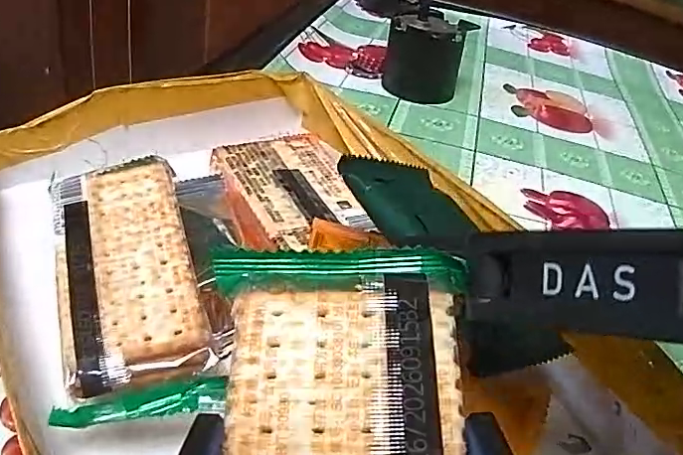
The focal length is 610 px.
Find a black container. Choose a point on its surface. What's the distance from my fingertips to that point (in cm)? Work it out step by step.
Where the fingertips would meet: pixel (344, 427), depth ≈ 13.1 cm
Black container: pixel (426, 47), depth ≈ 41.8 cm
Forward = object depth − fingertip depth = 41.8 − 13.1 = 28.7 cm
Right of the fingertips ≈ 5.8 cm
Down from the fingertips ≈ -19.4 cm
Distance = √(forward² + right² + down²) = √(28.7² + 5.8² + (-19.4)²) = 35.1 cm
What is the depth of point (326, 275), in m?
0.138
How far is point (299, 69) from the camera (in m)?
0.453
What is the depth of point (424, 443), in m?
0.110
